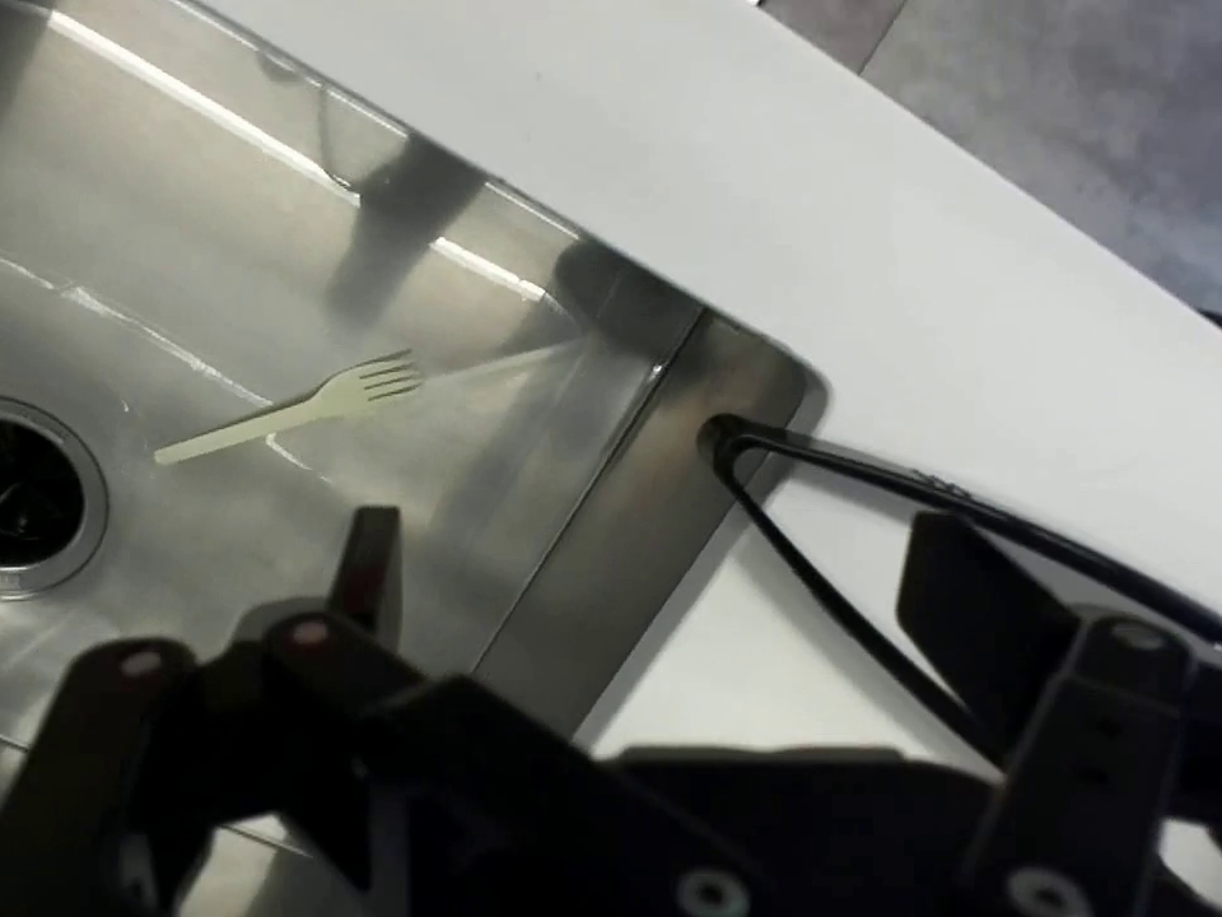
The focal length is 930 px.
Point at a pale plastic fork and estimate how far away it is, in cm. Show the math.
Position in the image: (383, 380)
Edges: (154, 457), (419, 369)
Size in pixels = √((419 − 154)² + (457 − 369)²) = 279 px
True size ≈ 15.3 cm
Depth = focal length × true size ÷ size in pixels = 930 × 15.3 ÷ 279 = 51.0 cm
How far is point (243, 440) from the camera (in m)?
0.509
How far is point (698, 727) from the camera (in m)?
0.380
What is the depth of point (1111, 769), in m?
0.087
